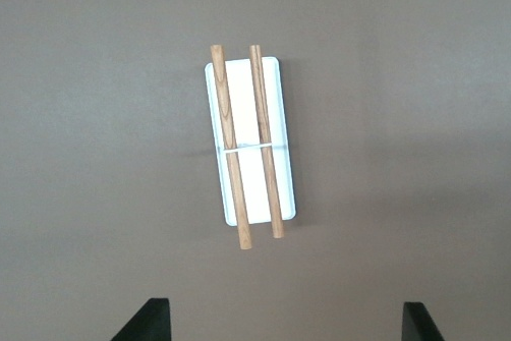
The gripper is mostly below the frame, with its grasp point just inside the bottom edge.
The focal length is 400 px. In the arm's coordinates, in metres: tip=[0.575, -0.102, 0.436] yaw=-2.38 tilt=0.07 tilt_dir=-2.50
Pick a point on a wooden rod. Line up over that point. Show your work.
Wooden rod: at (217, 49)
Going straight down, the gripper lands at: (284, 189)
Offset right in the image ≈ -0.072 m
Offset up in the image ≈ 0.178 m
Image right, in the arm's axes = (cos(yaw), sin(yaw)) = (cos(-2.38), sin(-2.38)) = (-0.724, -0.690)
Image up, in the arm's axes = (-sin(yaw), cos(yaw)) = (0.690, -0.724)
Move = offset right · image right + offset up · image up = -0.072 · (-0.724, -0.690) + 0.178 · (0.690, -0.724) = (0.175, -0.079) m
Target = tip + move = (0.575, -0.102) + (0.175, -0.079) = (0.750, -0.181) m
Distance to move = √(0.175² + (-0.079)²) = 0.192 m
Lined up before the move (within 0.02 m)? 0.192 ≥ 0.02, so no
